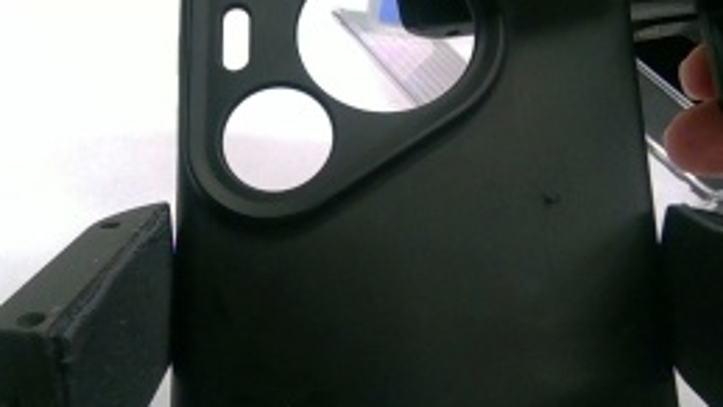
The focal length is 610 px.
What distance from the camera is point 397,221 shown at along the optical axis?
0.092 meters

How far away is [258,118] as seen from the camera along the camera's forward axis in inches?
10.98

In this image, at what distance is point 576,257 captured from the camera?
0.089 metres

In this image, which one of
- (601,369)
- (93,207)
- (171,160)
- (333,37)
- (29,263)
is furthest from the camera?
(333,37)

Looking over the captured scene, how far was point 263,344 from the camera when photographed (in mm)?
88

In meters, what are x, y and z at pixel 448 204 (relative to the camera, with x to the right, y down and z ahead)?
(0.013, 0.000, 0.092)

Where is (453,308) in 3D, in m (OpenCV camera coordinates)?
(0.013, 0.015, 0.088)

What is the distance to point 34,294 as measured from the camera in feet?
0.224

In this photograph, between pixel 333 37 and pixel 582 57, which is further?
pixel 333 37

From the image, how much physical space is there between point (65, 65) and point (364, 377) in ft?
0.710

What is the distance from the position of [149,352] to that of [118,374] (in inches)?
0.40

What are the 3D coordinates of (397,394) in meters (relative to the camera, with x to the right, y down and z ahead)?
(0.005, 0.027, 0.085)

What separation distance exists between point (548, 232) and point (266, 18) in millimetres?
58

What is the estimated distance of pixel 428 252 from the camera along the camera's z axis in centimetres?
9.1

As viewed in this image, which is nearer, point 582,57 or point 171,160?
point 582,57

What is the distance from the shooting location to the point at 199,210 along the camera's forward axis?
9.5 cm

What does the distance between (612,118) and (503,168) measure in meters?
0.019

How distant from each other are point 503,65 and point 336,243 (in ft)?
0.127

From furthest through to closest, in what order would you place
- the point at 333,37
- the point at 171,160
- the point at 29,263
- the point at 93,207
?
the point at 333,37, the point at 171,160, the point at 93,207, the point at 29,263

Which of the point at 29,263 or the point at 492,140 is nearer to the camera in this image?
the point at 492,140

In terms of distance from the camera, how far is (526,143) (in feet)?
0.309

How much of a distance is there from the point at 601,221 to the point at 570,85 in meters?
0.022

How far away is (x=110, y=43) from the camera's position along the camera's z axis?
0.272m
